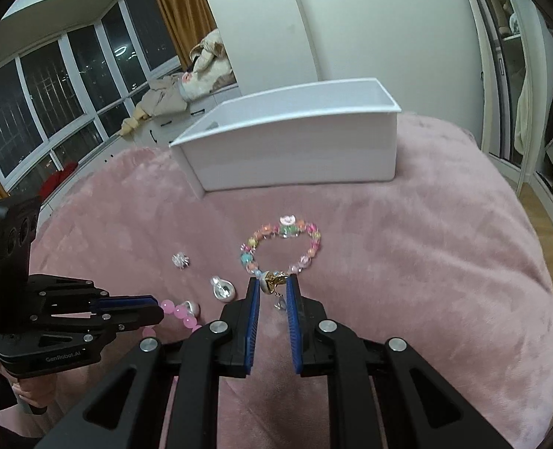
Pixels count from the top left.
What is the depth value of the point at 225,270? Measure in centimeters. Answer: 22.5
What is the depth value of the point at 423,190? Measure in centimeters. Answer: 20.8
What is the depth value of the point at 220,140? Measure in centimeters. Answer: 26.4
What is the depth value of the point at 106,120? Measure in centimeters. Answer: 200.2
